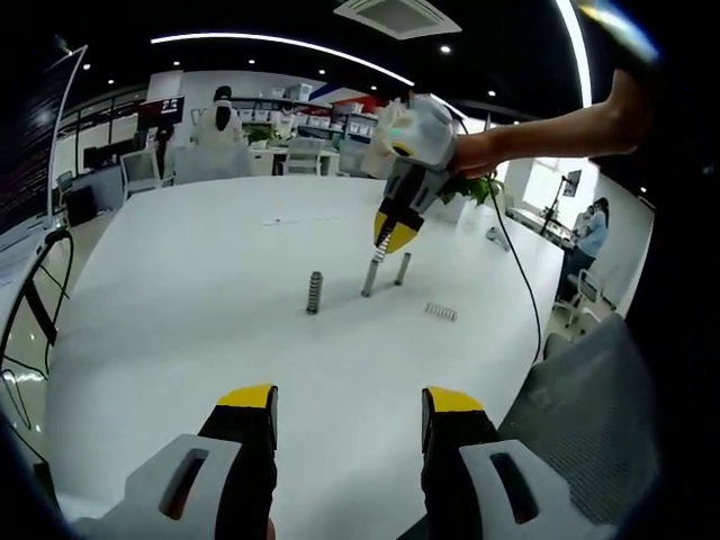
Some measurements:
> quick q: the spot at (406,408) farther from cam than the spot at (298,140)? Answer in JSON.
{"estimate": false}
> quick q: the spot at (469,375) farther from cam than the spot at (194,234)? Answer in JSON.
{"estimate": false}
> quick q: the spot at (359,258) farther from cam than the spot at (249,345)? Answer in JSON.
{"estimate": true}
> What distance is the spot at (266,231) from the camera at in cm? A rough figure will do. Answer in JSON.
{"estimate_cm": 50}
